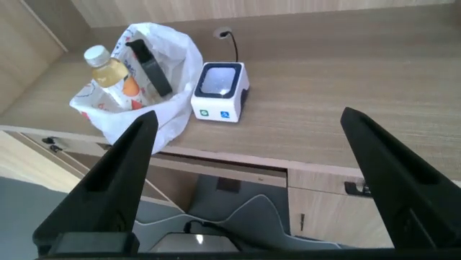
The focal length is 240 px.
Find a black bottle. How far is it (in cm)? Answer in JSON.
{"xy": [153, 69], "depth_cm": 52.7}
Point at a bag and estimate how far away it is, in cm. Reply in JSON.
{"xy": [175, 51], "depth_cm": 64.0}
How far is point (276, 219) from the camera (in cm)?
104.1
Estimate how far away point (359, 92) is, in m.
0.47
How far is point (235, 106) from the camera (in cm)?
46.0
